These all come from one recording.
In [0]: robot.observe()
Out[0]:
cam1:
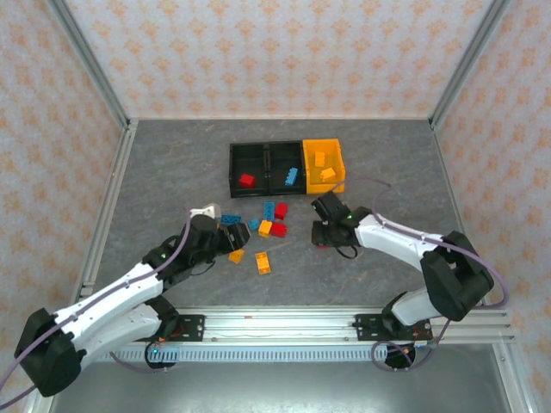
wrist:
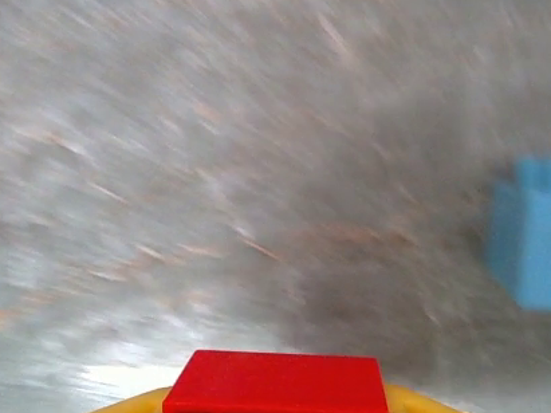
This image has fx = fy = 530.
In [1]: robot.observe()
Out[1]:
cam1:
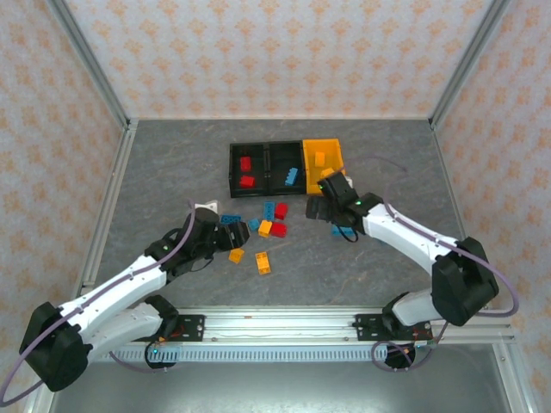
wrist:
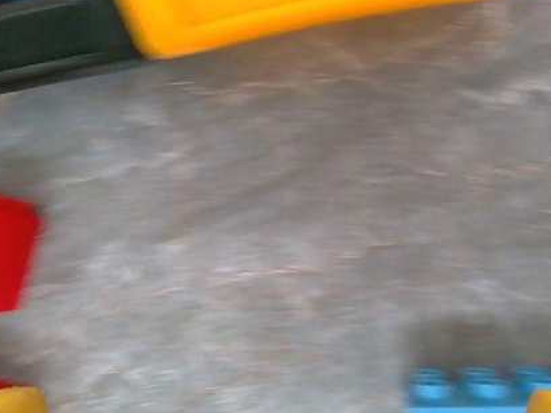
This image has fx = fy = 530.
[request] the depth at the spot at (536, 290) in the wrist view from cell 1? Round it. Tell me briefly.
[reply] Roughly 17 centimetres from the viewpoint.
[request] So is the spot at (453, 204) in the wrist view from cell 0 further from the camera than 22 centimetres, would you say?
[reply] no
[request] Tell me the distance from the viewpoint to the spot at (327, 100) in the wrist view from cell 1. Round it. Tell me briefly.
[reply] Close to 19 centimetres.
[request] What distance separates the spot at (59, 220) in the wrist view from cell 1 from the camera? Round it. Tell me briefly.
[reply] Depth: 21 centimetres.
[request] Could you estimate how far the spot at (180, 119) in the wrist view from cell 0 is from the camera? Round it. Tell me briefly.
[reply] Roughly 13 centimetres from the viewpoint.
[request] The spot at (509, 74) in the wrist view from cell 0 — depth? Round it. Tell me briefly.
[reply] Its depth is about 11 centimetres.
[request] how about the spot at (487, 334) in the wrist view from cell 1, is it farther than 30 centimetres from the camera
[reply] no
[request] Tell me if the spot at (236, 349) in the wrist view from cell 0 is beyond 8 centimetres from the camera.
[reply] yes
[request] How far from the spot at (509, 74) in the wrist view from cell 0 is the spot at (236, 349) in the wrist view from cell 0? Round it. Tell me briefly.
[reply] The distance is about 9 centimetres.
